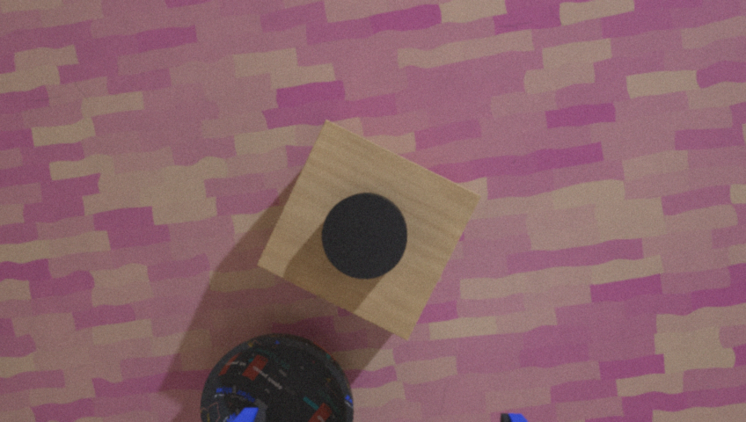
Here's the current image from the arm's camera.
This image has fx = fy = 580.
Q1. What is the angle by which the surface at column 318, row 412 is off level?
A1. 1°

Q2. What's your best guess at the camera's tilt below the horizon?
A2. 84°

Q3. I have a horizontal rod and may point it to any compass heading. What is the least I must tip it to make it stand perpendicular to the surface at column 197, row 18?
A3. 90°

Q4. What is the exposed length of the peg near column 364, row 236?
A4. 0.02 meters

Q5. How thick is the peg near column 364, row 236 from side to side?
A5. 0.05 meters

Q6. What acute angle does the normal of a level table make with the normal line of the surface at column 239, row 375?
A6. 47°

